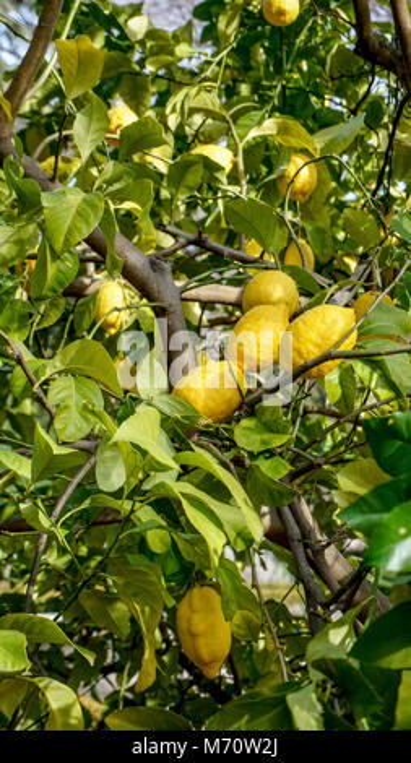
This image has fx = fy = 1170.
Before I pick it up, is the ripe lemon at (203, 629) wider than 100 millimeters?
No

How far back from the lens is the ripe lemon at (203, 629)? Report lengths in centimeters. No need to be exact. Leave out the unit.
120

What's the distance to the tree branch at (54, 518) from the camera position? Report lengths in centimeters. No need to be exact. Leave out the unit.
109

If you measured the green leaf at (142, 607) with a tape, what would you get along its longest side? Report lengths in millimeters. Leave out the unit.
120

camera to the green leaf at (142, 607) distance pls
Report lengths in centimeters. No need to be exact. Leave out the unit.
110

